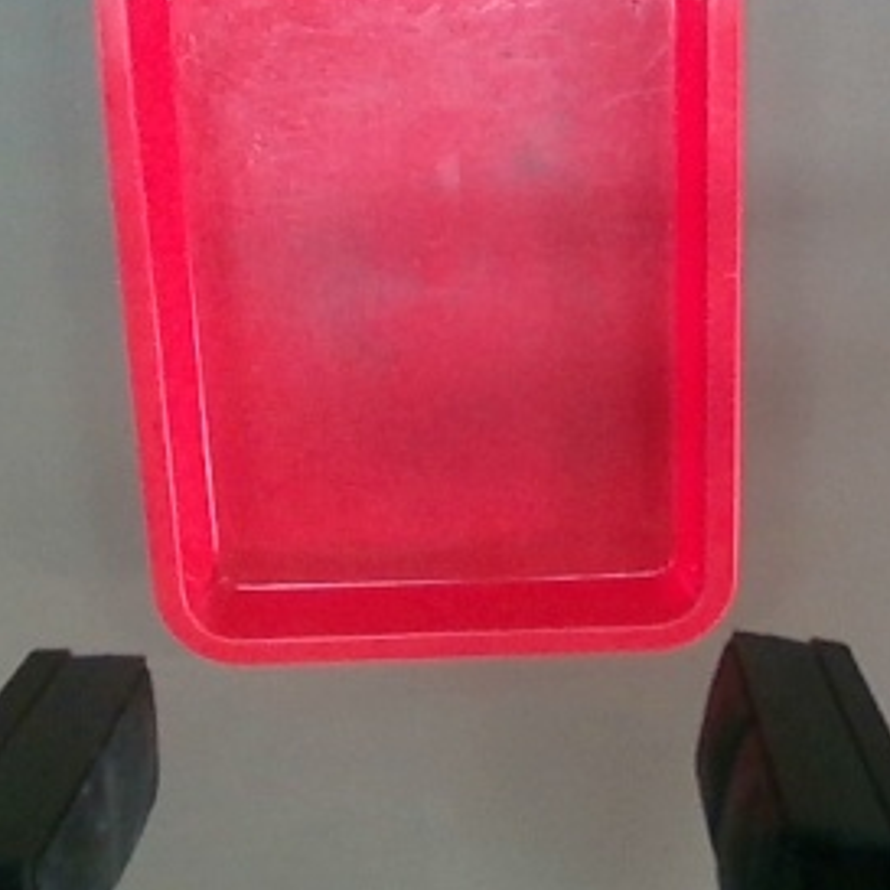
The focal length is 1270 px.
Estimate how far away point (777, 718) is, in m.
0.207
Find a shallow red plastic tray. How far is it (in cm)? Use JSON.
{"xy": [422, 145], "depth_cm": 55.4}
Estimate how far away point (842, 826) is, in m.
0.180
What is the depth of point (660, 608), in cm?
57.9
